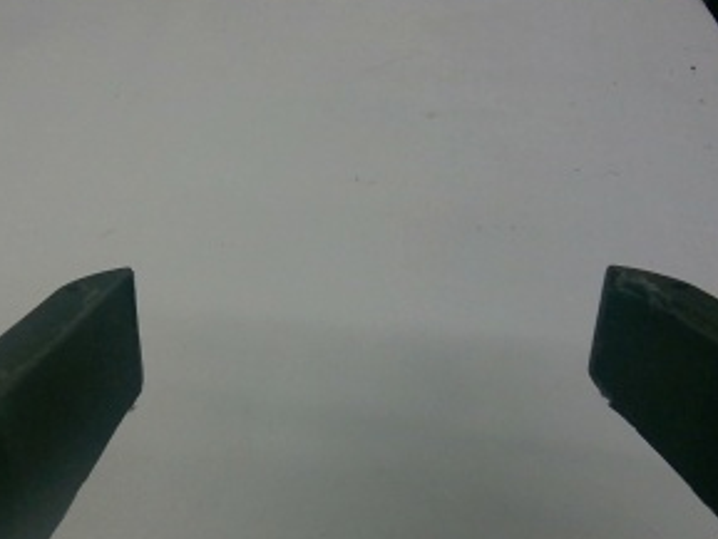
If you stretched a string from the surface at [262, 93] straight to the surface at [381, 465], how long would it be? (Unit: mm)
186 millimeters.
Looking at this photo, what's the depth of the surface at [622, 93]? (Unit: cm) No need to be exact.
25 centimeters.
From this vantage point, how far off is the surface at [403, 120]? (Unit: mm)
244 millimeters.
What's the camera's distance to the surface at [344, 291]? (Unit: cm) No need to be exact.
19 centimeters.
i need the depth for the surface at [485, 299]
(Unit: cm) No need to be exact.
19 centimeters.
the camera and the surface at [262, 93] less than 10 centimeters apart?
No.
